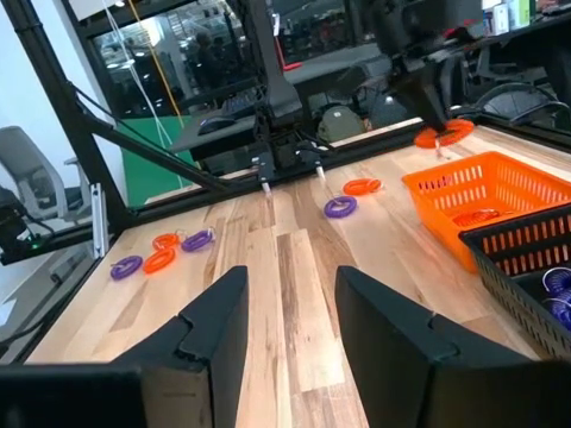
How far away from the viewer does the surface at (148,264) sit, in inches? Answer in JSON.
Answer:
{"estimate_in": 22}
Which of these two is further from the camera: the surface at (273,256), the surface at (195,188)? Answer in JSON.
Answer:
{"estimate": "surface at (195,188)"}
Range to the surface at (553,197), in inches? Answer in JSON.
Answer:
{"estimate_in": 15}
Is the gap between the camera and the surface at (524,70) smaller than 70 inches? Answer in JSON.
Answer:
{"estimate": false}
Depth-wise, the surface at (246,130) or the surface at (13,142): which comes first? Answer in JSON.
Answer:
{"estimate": "surface at (246,130)"}
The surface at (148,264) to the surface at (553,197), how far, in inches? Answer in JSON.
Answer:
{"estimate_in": 20}
